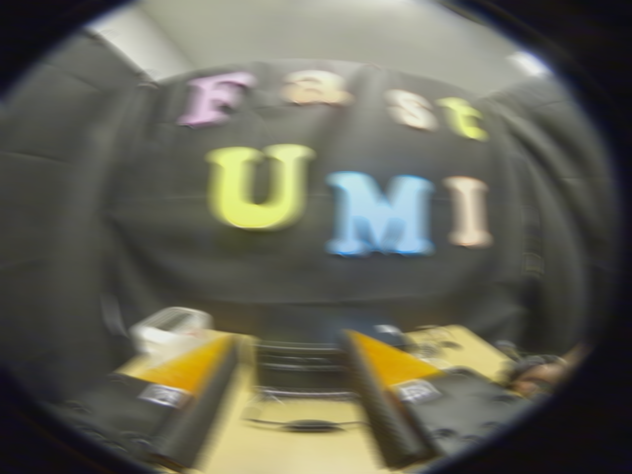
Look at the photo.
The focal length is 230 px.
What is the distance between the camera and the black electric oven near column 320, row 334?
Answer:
Approx. 18.0 inches.
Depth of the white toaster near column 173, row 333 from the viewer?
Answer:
Approx. 16.4 inches.
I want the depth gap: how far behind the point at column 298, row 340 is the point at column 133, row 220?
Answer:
Approx. 9.3 inches.
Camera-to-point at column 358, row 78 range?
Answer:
Approx. 29.1 inches.
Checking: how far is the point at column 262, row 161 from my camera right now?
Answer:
Approx. 29.0 inches.
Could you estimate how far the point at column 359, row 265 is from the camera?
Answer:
Approx. 29.6 inches.
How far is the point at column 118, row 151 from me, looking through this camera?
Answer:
Approx. 24.6 inches.
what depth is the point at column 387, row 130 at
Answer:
Approx. 29.4 inches.
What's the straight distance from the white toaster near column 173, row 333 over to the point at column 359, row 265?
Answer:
Approx. 24.3 inches.
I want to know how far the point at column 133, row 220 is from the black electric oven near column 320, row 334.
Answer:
Approx. 32.5 inches.
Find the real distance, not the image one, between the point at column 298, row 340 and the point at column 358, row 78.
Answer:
Approx. 44.1 inches.
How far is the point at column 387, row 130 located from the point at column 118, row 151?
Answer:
Approx. 45.5 inches.
